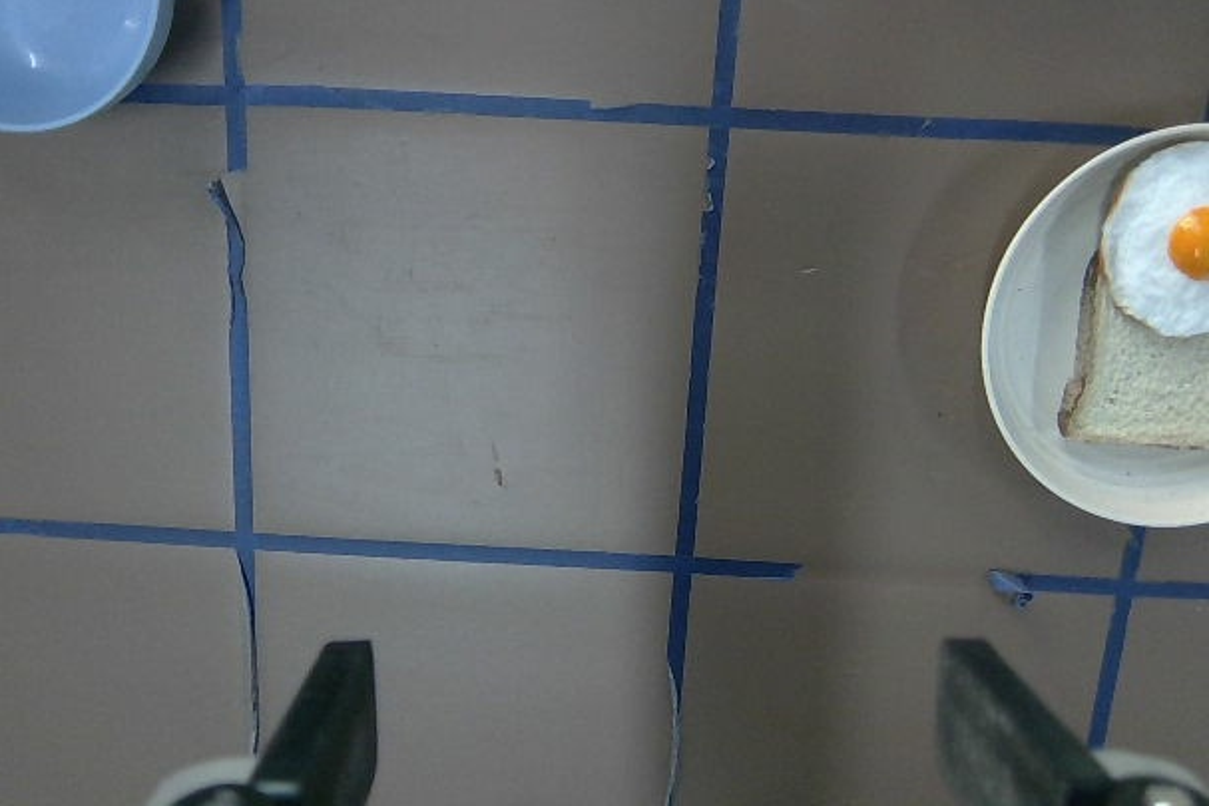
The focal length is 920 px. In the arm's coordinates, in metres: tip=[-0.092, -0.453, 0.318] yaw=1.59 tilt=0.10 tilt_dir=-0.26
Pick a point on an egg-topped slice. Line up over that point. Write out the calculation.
Egg-topped slice: pixel (1158, 219)
Going straight down, the gripper lands at: (617, 317)
Error right in the image ≈ 0.255 m
Error up in the image ≈ 0.051 m
Image right, in the arm's axes = (cos(yaw), sin(yaw)) = (cos(1.59), sin(1.59)) = (-0.019, 1.000)
Image up, in the arm's axes = (-sin(yaw), cos(yaw)) = (-1.000, -0.019)
Move = error right · image right + error up · image up = 0.255 · (-0.019, 1.000) + 0.051 · (-1.000, -0.019) = (-0.056, 0.254) m
Goal = tip + move = (-0.092, -0.453) + (-0.056, 0.254) = (-0.148, -0.199) m
Length of the move = √((-0.056)² + 0.254²) = 0.260 m
Already lined up (within 0.02 m)? 0.260 ≥ 0.02, so no
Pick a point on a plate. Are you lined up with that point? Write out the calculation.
Plate: pixel (1132, 486)
Going straight down, the gripper lands at: (617, 317)
Error right in the image ≈ 0.269 m
Error up in the image ≈ -0.089 m
Image right, in the arm's axes = (cos(yaw), sin(yaw)) = (cos(1.59), sin(1.59)) = (-0.019, 1.000)
Image up, in the arm's axes = (-sin(yaw), cos(yaw)) = (-1.000, -0.019)
Move = error right · image right + error up · image up = 0.269 · (-0.019, 1.000) + (-0.089) · (-1.000, -0.019) = (0.084, 0.271) m
Goal = tip + move = (-0.092, -0.453) + (0.084, 0.271) = (-0.008, -0.182) m
Length of the move = √(0.084² + 0.271²) = 0.284 m
Lined up (within 0.02 m)? 0.284 ≥ 0.02, so no
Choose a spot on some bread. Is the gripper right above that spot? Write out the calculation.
Bread: pixel (1136, 389)
Going straight down, the gripper lands at: (617, 317)
Error right in the image ≈ 0.259 m
Error up in the image ≈ -0.034 m
Image right, in the arm's axes = (cos(yaw), sin(yaw)) = (cos(1.59), sin(1.59)) = (-0.019, 1.000)
Image up, in the arm's axes = (-sin(yaw), cos(yaw)) = (-1.000, -0.019)
Move = error right · image right + error up · image up = 0.259 · (-0.019, 1.000) + (-0.034) · (-1.000, -0.019) = (0.029, 0.260) m
Goal = tip + move = (-0.092, -0.453) + (0.029, 0.260) = (-0.063, -0.193) m
Length of the move = √(0.029² + 0.260²) = 0.262 m
Lined up (within 0.02 m)? 0.262 ≥ 0.02, so no
